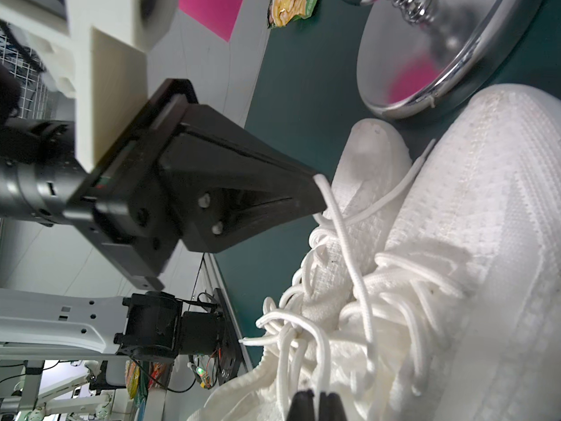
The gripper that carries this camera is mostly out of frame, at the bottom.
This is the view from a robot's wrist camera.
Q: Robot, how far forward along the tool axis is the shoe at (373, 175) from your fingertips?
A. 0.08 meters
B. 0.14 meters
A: B.
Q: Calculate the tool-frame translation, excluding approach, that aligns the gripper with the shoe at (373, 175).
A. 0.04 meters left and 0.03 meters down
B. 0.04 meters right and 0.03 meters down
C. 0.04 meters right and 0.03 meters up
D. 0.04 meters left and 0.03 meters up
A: C.
